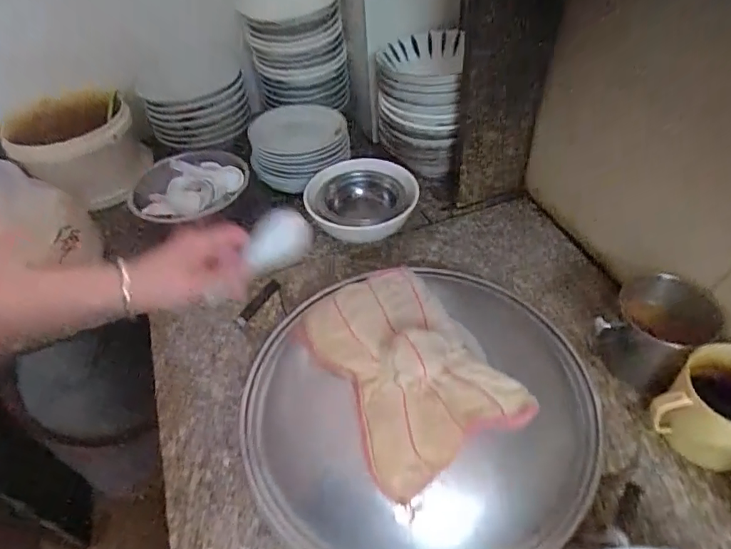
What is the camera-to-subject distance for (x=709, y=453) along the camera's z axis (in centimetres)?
51.0

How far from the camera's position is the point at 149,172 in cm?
90.6

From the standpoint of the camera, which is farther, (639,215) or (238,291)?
(639,215)

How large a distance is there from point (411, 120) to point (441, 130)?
6.3 cm

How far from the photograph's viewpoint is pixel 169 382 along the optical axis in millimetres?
637

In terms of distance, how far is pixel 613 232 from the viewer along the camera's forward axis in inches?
41.18

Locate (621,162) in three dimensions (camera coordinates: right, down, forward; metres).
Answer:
(0.462, -0.202, 0.905)

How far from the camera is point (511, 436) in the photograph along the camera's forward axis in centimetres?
47.0

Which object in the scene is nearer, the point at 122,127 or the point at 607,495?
the point at 607,495

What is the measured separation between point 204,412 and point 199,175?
42.2 centimetres

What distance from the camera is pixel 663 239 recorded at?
1023 millimetres

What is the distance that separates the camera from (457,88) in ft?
2.535

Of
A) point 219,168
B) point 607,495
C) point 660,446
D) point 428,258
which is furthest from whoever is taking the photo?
point 219,168

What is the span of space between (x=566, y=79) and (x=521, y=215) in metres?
0.252

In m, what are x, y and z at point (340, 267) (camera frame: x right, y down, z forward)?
(-0.042, -0.011, 0.830)

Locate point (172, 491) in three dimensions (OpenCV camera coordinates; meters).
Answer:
(-0.216, 0.243, 0.562)

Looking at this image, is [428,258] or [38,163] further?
[38,163]

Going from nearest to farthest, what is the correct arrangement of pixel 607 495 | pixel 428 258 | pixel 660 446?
pixel 607 495 → pixel 660 446 → pixel 428 258

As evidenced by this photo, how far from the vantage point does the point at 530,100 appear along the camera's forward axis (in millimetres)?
727

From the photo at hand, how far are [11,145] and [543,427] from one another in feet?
3.228

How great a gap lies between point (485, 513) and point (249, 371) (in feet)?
1.101

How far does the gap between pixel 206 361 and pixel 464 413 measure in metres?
0.367

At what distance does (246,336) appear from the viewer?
27.27 inches
